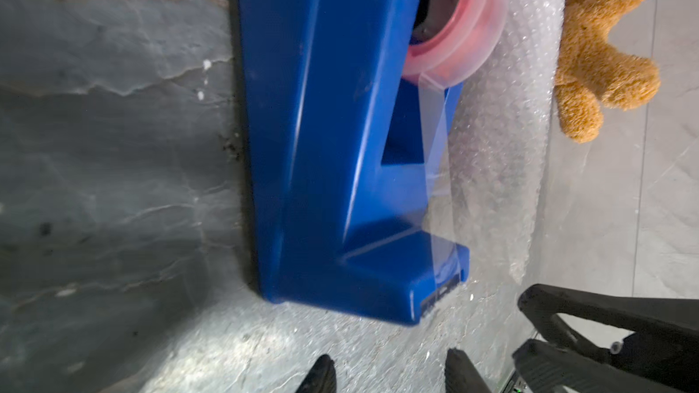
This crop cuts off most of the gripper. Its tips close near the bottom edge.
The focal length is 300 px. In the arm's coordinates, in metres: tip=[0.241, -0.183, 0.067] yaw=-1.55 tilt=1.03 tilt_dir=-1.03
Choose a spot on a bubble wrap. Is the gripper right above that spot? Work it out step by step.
Bubble wrap: at (500, 133)
Going straight down, the gripper lands at: (287, 332)
Error right in the image ≈ 0.121 m
Error up in the image ≈ 0.093 m
Image right, in the arm's axes = (cos(yaw), sin(yaw)) = (cos(-1.55), sin(-1.55)) = (0.021, -1.000)
Image up, in the arm's axes = (-sin(yaw), cos(yaw)) = (1.000, 0.021)
Move = error right · image right + error up · image up = 0.121 · (0.021, -1.000) + 0.093 · (1.000, 0.021) = (0.096, -0.119) m
Target = tip + move = (0.241, -0.183) + (0.096, -0.119) = (0.337, -0.302) m
Length of the move = √(0.096² + (-0.119)²) = 0.153 m
Lined up (within 0.02 m)? 0.153 ≥ 0.02, so no
